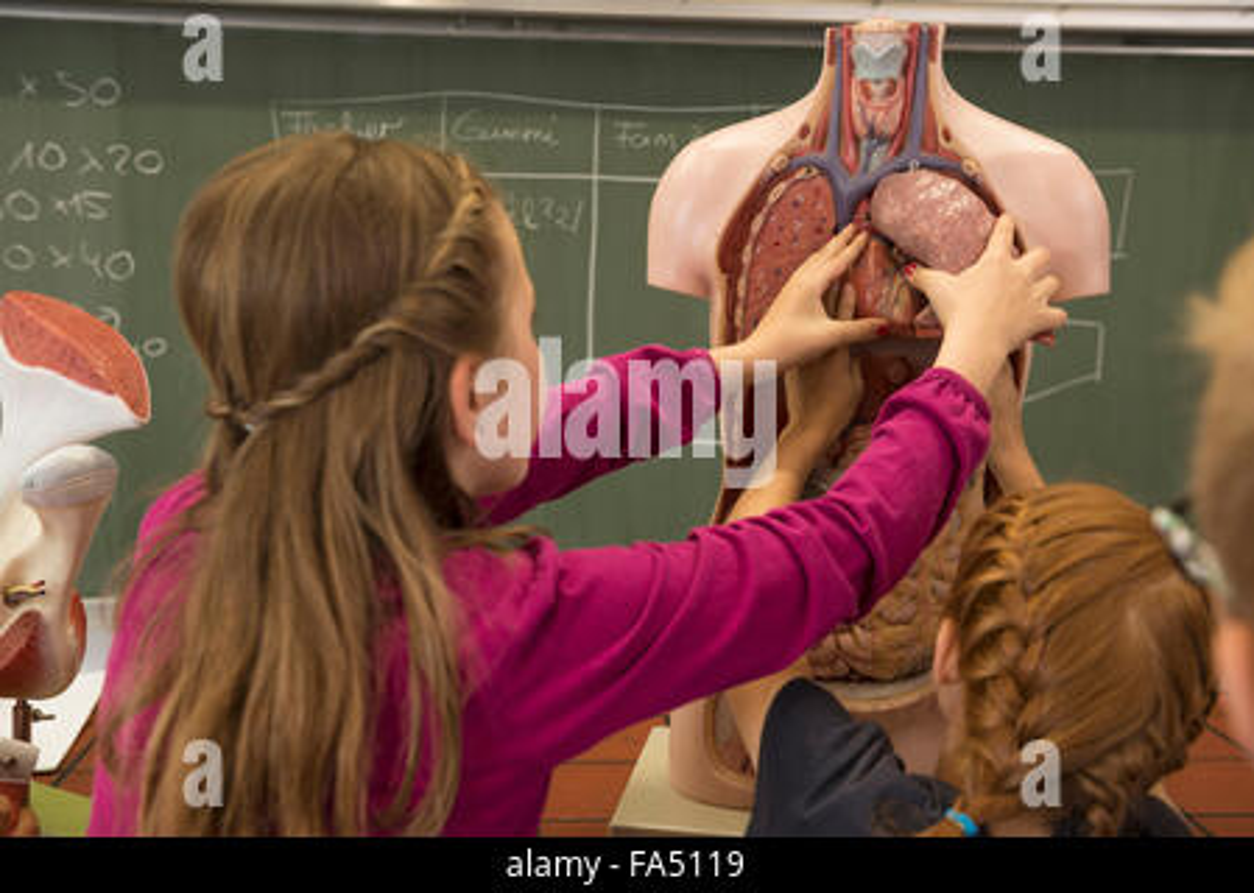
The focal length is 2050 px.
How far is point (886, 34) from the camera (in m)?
2.102
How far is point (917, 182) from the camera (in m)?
2.078
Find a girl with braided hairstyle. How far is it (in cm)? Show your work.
Pixel: (409, 512)
Endpoints: (124, 604), (1062, 319)
Apparent size = √((1062 - 124)² + (604 - 319)²) = 980 px
Physical size ≈ 73.0 cm
Distance = focal length · physical size / apparent size = 2050 · 73.0 / 980 = 152.7 cm
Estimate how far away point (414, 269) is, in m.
1.504
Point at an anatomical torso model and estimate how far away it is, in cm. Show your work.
Pixel: (911, 216)
Endpoints: (744, 802), (906, 26)
Apparent size = √((906 - 744)² + (802 - 26)²) = 793 px
Physical size ≈ 82.2 cm
Distance = focal length · physical size / apparent size = 2050 · 82.2 / 793 = 212.5 cm
